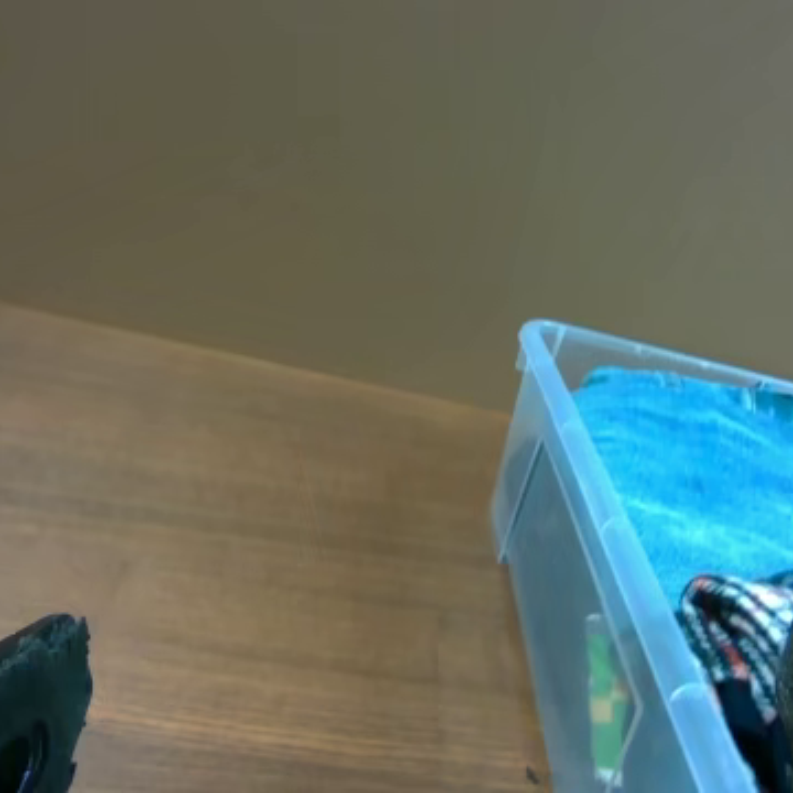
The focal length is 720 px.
Question: How big is the sideways gap from the hand to the container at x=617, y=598, and which way? Reply in plain English.
Answer: Should be 6.3 cm to the right.

Question: How much approach distance remains between the fingertips and the container? Reply in plain English.
Answer: I'd say 12.5 cm.

